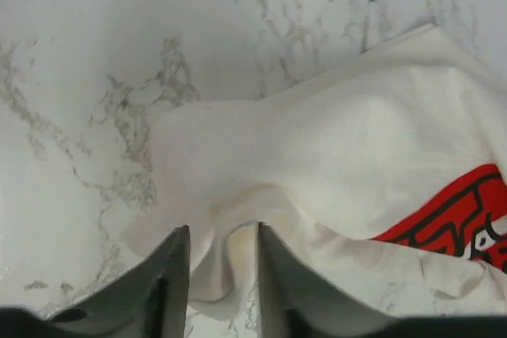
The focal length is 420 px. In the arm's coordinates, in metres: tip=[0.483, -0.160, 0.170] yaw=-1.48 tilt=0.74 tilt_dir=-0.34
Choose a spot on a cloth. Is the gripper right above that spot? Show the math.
Cloth: at (405, 166)
Going straight down, the gripper lands at: (144, 165)
Gap right in the image ≈ 0.197 m
Gap up in the image ≈ -0.007 m
Image right, in the arm's axes = (cos(yaw), sin(yaw)) = (cos(-1.48), sin(-1.48)) = (0.091, -0.996)
Image up, in the arm's axes = (-sin(yaw), cos(yaw)) = (0.996, 0.091)
Move = gap right · image right + gap up · image up = 0.197 · (0.091, -0.996) + (-0.007) · (0.996, 0.091) = (0.011, -0.197) m
New position = tip + move = (0.483, -0.160) + (0.011, -0.197) = (0.494, -0.357) m
Distance to move = √(0.011² + (-0.197)²) = 0.197 m
Lined up (within 0.02 m)? 0.197 ≥ 0.02, so no
